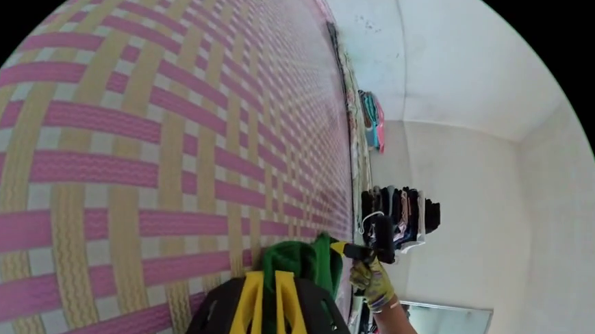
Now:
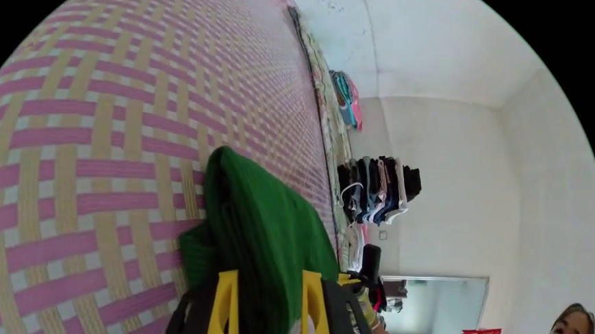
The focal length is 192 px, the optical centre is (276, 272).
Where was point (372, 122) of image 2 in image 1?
[394, 146]
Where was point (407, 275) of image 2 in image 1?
[412, 301]
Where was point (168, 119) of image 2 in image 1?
[232, 155]
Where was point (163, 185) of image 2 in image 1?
[227, 245]
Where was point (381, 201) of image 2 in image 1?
[400, 232]
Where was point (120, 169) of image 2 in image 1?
[180, 227]
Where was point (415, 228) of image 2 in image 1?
[426, 256]
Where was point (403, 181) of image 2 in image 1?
[424, 214]
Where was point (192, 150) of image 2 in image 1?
[255, 196]
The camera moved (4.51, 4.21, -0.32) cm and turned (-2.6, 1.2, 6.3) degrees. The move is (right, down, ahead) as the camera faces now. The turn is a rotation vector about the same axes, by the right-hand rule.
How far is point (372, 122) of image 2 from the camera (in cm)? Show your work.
In image 1: (394, 146)
Lens distortion: too large to triangulate
Depth ≈ 138.3 cm
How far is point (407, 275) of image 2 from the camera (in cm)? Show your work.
In image 1: (412, 301)
Lens distortion: too large to triangulate
Depth ≈ 170.7 cm
